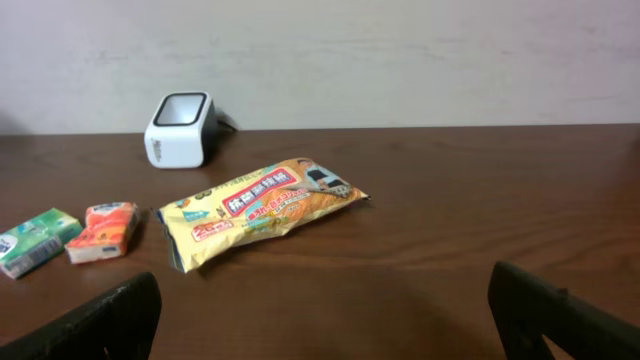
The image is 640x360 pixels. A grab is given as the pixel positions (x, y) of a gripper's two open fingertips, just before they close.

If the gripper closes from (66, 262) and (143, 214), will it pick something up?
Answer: Yes

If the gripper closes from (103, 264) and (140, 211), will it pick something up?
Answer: Yes

